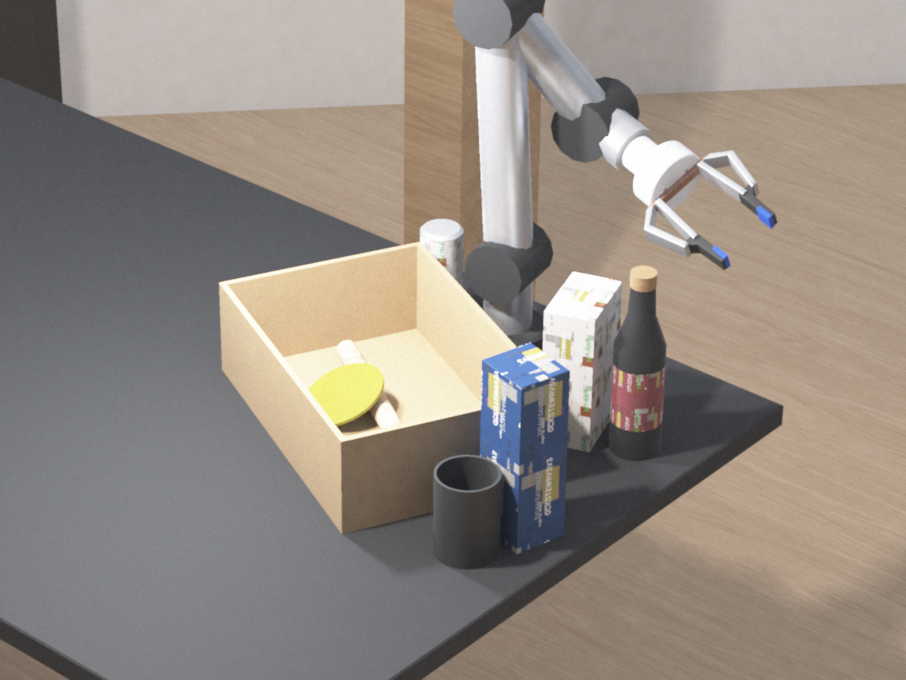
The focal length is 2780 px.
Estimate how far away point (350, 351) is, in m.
3.34
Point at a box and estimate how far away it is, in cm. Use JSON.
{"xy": [527, 442], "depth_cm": 296.0}
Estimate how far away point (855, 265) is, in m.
5.30
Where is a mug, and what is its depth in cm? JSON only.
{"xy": [466, 511], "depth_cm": 296.4}
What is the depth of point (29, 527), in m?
3.06
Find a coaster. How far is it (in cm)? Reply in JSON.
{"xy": [348, 391], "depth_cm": 325.6}
